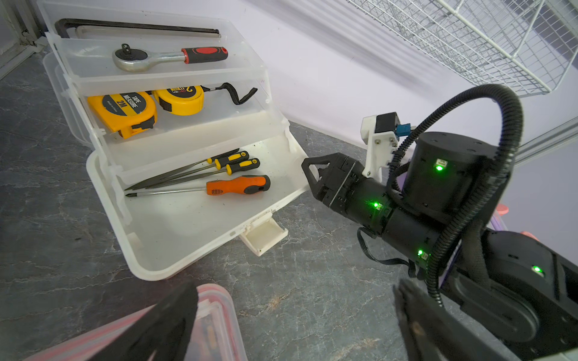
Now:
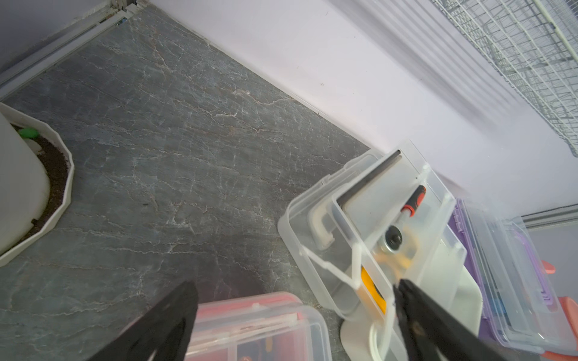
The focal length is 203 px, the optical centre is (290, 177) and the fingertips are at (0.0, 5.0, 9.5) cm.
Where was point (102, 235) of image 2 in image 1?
[29, 281]
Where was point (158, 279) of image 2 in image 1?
[101, 311]
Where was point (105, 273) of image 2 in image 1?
[38, 318]
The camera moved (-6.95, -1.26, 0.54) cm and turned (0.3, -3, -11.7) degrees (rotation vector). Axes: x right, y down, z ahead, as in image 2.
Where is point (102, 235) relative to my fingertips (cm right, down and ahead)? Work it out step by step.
In image 1: (29, 281)
Lens distortion: small
With the camera's turn undone = (29, 281) rotated by (-0.3, 3, 11.7) degrees = (41, 225)
Parallax in x = 41 - 102 = -61 px
Pixels from centre = 41 - 290 = -249 px
Depth = (focal length * move right - pixels from centre * move ahead) / parallax = (203 * (-6.95) - (-249) * 0.54) / (-61) = (-1410.85 - (-134.46)) / (-61) = -1276.39 / (-61) = 20.9 cm
Right of the camera ~ -19.5 cm
Down from the camera ~ 5.6 cm
Offset = (right, down, depth) - fingertips = (-19.5, 5.6, 20.9) - (0.0, 5.0, 9.5) = (-19.5, 0.6, 11.4) cm
Between the fingers? no
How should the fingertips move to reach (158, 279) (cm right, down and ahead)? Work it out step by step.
In image 1: (101, 311)
Lens distortion: small
With the camera's turn undone = (101, 311) rotated by (-0.3, 3, 11.7) degrees = (98, 268)
Parallax in x = 98 - 158 = -60 px
Pixels from centre = 98 - 290 = -192 px
Depth = (focal length * move right - pixels from centre * move ahead) / parallax = (203 * (-6.95) - (-192) * 0.54) / (-60) = (-1410.85 - (-103.68)) / (-60) = -1307.17 / (-60) = 21.8 cm
Right of the camera ~ -14.3 cm
Down from the camera ~ 10.3 cm
Offset = (right, down, depth) - fingertips = (-14.3, 10.3, 21.8) - (0.0, 5.0, 9.5) = (-14.3, 5.3, 12.3) cm
Between the fingers? no
